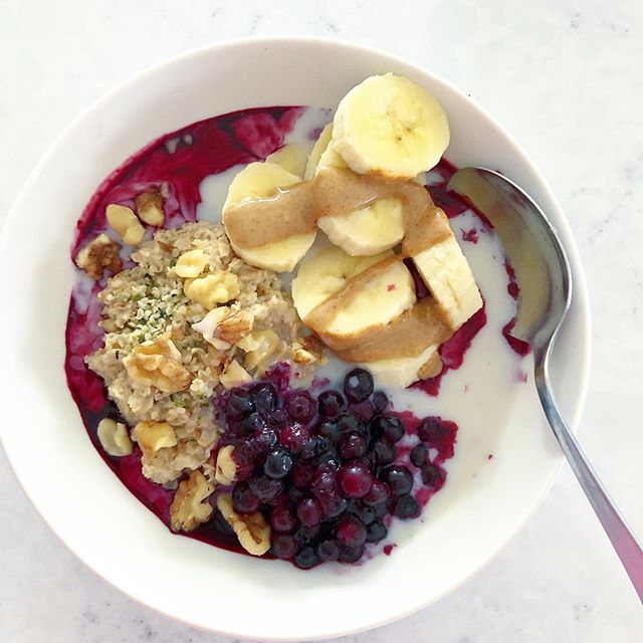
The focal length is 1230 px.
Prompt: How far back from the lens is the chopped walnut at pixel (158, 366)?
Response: about 342 millimetres

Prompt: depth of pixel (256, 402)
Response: about 352 millimetres

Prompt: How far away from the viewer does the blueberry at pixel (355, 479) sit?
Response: about 350 millimetres

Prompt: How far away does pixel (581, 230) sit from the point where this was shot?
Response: about 379 millimetres

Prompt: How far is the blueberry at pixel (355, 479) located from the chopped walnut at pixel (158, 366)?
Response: about 64 millimetres

